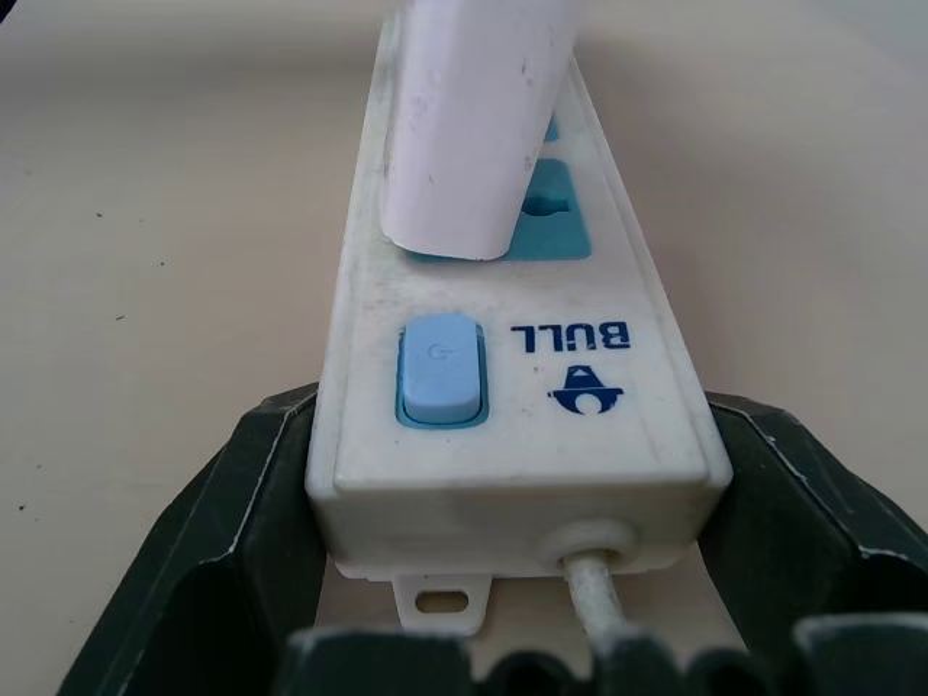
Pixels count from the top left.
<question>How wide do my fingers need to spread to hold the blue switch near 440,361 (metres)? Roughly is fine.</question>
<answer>approximately 0.01 m</answer>
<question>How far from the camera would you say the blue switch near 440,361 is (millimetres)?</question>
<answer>approximately 78 mm</answer>
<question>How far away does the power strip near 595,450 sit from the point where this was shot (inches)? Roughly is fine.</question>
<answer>approximately 3 in</answer>
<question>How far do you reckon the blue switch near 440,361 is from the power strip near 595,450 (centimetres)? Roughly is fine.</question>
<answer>approximately 2 cm</answer>
